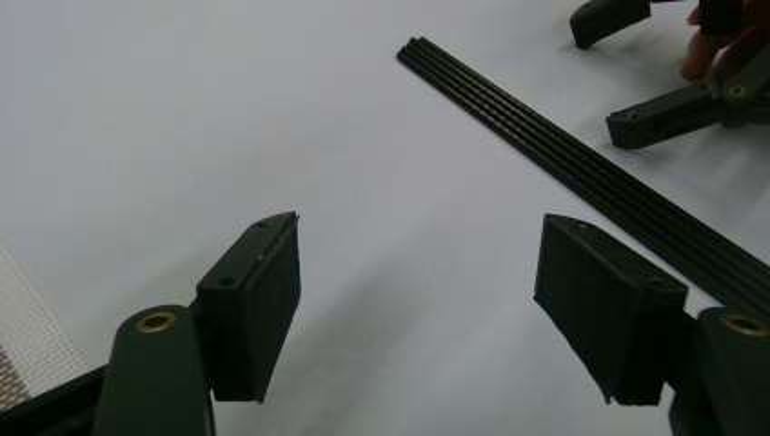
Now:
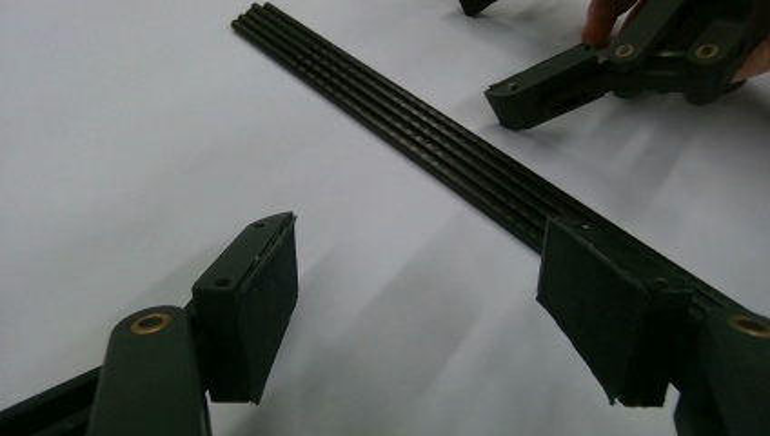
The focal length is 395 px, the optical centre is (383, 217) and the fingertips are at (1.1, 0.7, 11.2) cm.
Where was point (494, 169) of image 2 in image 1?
[612, 180]
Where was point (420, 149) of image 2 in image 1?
[550, 160]
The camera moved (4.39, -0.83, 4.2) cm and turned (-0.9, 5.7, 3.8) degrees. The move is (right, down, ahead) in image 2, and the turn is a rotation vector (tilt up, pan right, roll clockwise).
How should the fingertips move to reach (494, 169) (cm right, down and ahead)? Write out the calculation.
In image 1: (612, 180)
Lens distortion: small
Without the rotation = (612, 180) rotated by (0.9, -5.7, -3.8) degrees = (560, 163)
Disparity in x = 560 - 494 = 66 px
Pixels from centre = 560 - 383 = 177 px
Depth = (focal length * move right - pixels from centre * move ahead) / disparity = (395 * 4.39 - 177 * 4.2) / 66 = (1734.05 - 743.4) / 66 = 990.65 / 66 = 15.0 cm
Right of the camera = (x - centre x) * depth / focal length = (494 - 383) * 15.0 / 395 = 4.2 cm
Down from the camera = (y - centre y) * depth / focal length = (169 - 217) * 15.0 / 395 = -1.8 cm
From the fingertips = (right, down, depth) - fingertips = (4.2, -1.8, 15.0) - (1.1, 0.7, 11.2) = (3.1, -2.5, 3.8) cm
Between the fingers? no
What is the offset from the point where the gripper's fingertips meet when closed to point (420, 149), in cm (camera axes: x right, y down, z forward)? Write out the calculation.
In image 1: (550, 160)
Lens distortion: small
Without the rotation = (550, 160) rotated by (0.9, -5.7, -3.8) degrees = (502, 146)
Disparity in x = 502 - 420 = 82 px
Pixels from centre = 502 - 383 = 119 px
Depth = (focal length * move right - pixels from centre * move ahead) / disparity = (395 * 4.39 - 119 * 4.2) / 82 = (1734.05 - 499.8) / 82 = 1234.25 / 82 = 15.1 cm
Right of the camera = (x - centre x) * depth / focal length = (420 - 383) * 15.1 / 395 = 1.4 cm
Down from the camera = (y - centre y) * depth / focal length = (149 - 217) * 15.1 / 395 = -2.6 cm
From the fingertips = (right, down, depth) - fingertips = (1.4, -2.6, 15.1) - (1.1, 0.7, 11.2) = (0.3, -3.3, 3.9) cm
Between the fingers? no
